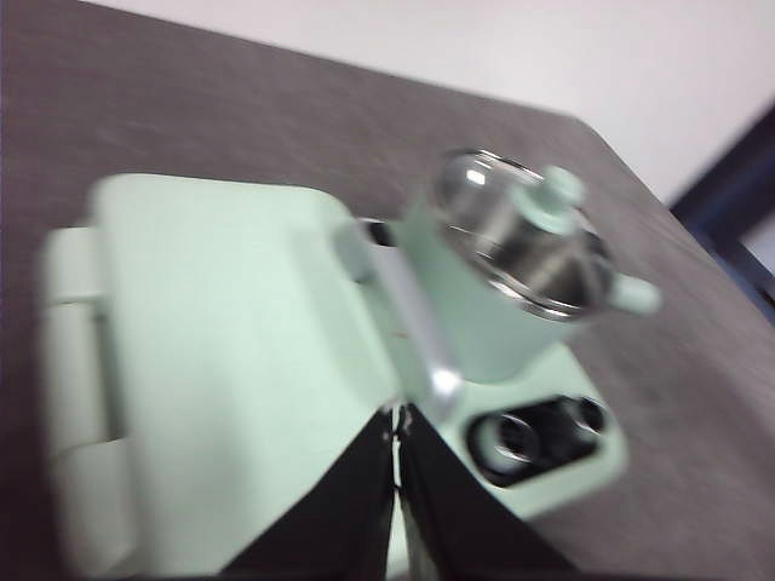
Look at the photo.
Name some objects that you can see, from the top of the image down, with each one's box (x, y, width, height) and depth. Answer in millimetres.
- mint green toy pot: [398, 151, 263, 231], 354 mm
- mint green toy stove: [42, 174, 584, 403], 279 mm

